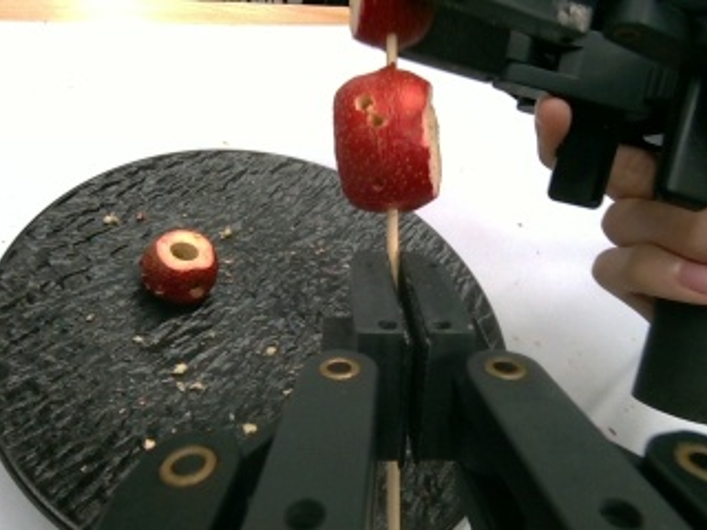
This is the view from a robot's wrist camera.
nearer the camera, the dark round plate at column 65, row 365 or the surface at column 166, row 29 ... the dark round plate at column 65, row 365
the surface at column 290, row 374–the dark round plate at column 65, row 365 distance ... 8.0 centimeters
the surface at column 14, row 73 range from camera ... 28.4 centimeters
